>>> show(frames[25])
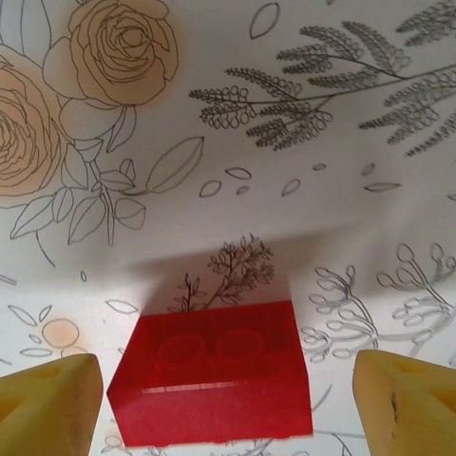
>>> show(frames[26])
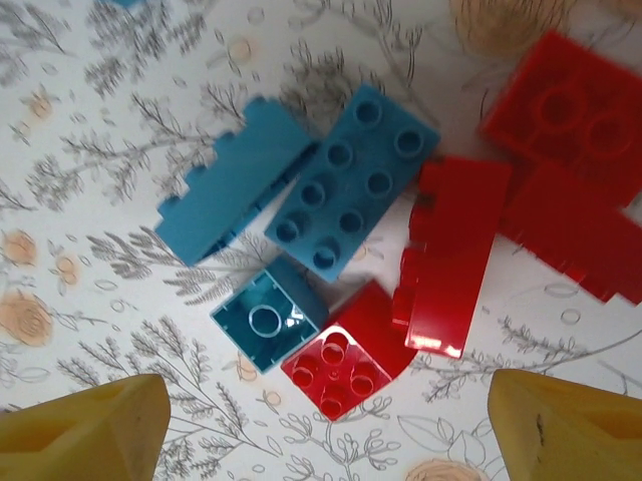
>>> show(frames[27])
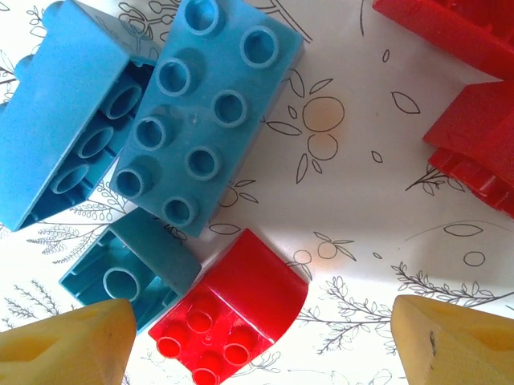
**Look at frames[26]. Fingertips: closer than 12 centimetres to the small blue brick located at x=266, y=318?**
yes

